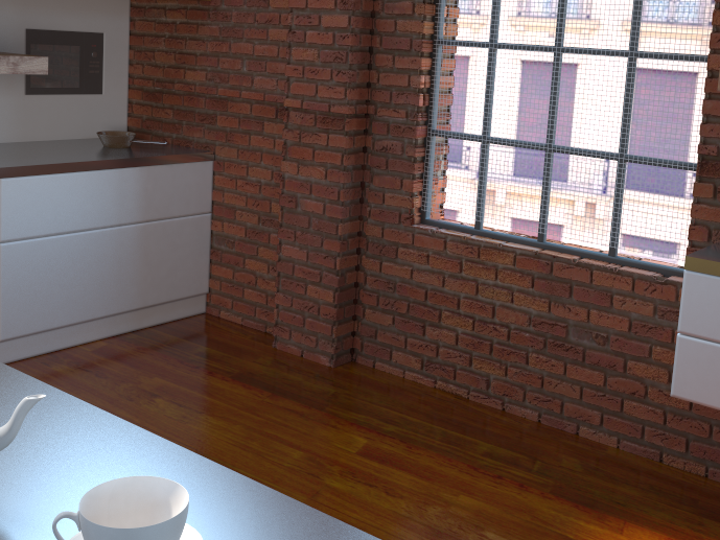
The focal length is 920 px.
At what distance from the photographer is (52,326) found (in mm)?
4249

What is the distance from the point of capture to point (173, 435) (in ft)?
11.5

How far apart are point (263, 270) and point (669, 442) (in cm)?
214

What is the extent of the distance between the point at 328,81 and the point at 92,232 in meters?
1.30

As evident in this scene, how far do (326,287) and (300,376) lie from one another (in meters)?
0.41

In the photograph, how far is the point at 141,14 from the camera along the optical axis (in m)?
4.96

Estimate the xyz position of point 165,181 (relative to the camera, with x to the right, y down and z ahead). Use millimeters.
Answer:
(-956, -440, 4560)

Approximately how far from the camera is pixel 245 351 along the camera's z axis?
443 centimetres

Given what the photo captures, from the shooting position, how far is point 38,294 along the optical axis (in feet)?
13.6

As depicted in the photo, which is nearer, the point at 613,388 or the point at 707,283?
the point at 707,283

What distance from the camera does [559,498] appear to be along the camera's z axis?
3.17 meters

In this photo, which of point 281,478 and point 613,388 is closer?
point 281,478

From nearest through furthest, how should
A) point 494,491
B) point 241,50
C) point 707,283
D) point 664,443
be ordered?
point 707,283
point 494,491
point 664,443
point 241,50

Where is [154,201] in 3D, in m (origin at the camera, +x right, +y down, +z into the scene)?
(-1.00, -0.34, 4.53)

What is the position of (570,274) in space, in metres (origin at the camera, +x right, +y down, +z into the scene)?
(0.82, 0.02, 3.58)

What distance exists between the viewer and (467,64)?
7.39 metres

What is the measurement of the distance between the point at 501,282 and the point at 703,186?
0.95 meters

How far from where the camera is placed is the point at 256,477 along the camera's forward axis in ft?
10.6

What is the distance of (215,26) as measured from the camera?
15.2ft

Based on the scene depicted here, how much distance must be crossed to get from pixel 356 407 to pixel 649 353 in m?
1.19

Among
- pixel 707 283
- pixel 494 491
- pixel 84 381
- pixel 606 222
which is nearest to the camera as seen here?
pixel 707 283

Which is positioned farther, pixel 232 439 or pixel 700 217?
pixel 232 439

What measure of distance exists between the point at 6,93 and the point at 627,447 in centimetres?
334
